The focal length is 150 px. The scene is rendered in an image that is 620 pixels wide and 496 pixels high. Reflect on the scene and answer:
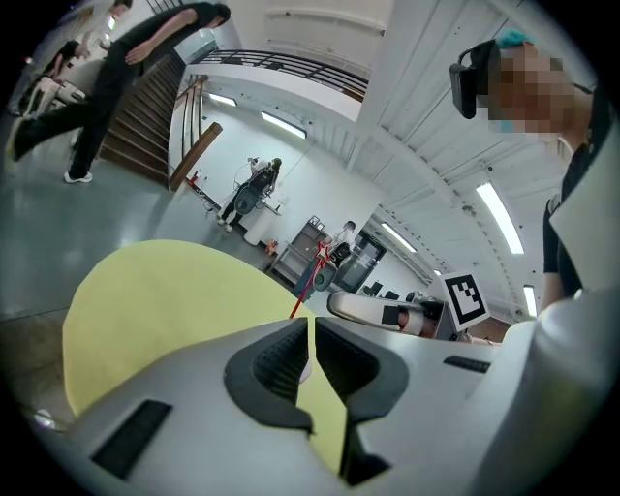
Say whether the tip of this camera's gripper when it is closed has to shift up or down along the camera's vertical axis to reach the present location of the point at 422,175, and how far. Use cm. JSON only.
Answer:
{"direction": "up", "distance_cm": 103.0}

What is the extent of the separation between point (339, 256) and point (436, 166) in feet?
6.266

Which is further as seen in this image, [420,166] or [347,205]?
[347,205]

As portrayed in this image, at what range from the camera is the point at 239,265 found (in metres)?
0.453

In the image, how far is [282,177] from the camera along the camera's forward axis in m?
2.843

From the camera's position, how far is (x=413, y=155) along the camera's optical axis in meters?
1.550

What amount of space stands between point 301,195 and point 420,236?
10.266ft

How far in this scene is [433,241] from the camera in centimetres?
294.0

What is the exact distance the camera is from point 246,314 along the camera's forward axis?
28.0 centimetres

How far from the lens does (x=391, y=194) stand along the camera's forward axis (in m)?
2.727

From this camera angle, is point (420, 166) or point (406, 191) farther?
point (406, 191)

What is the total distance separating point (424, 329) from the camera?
0.384 ft

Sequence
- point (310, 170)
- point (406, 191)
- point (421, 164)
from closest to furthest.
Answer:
point (421, 164)
point (406, 191)
point (310, 170)

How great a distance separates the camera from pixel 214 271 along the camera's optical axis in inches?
12.91

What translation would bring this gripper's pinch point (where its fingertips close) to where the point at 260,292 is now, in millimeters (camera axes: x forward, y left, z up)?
(295, 152, -79)

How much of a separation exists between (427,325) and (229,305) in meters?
0.328

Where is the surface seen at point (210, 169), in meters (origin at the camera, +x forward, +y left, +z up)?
(2.877, 2.374, 1.883)

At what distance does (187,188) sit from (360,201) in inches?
142.37

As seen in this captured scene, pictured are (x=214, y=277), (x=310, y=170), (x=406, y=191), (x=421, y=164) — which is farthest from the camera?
(x=310, y=170)

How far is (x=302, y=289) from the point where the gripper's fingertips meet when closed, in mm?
2158

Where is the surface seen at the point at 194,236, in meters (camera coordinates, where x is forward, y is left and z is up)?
(1.295, 1.203, 0.107)

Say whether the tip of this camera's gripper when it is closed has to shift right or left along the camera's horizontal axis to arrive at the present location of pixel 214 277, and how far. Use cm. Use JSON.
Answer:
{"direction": "left", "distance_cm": 23.5}

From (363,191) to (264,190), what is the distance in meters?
1.950

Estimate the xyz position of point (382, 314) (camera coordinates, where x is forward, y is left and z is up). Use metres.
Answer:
(0.136, -0.076, -0.071)

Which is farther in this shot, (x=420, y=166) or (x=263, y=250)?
(x=263, y=250)

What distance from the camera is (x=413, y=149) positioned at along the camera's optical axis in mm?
1528

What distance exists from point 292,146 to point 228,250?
2.628 metres
